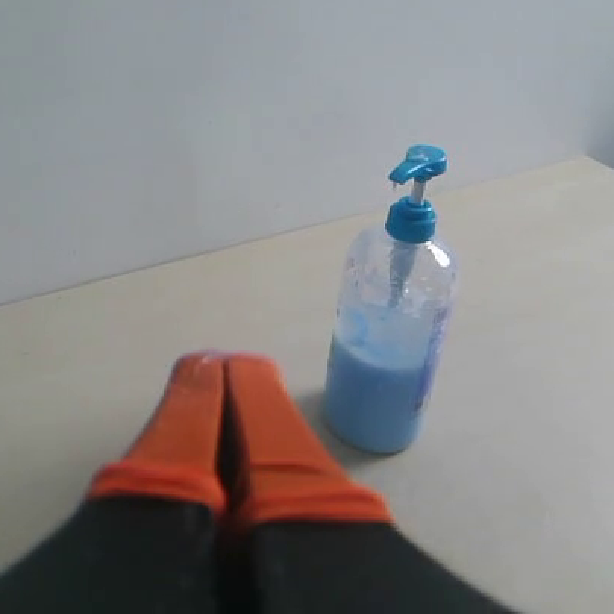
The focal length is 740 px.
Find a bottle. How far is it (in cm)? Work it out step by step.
Pixel: (393, 326)
Edge pixels: (339, 288), (451, 308)
Size in pixels = sqrt((451 - 339)**2 + (308 - 288)**2) = 114 px
Real size ~ 8.2 cm
Distance from the camera = focal length * real size / size in pixels = 740 * 8.2 / 114 = 53.2 cm
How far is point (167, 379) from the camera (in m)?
0.674
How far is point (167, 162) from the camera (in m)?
0.767
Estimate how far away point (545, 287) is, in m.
0.816
